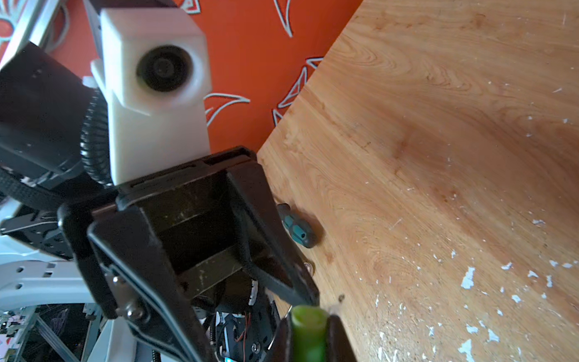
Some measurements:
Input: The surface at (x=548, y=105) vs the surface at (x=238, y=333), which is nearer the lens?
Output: the surface at (x=548, y=105)
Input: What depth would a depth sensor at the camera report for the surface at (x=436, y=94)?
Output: 348mm
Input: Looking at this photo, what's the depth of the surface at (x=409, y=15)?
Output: 442mm
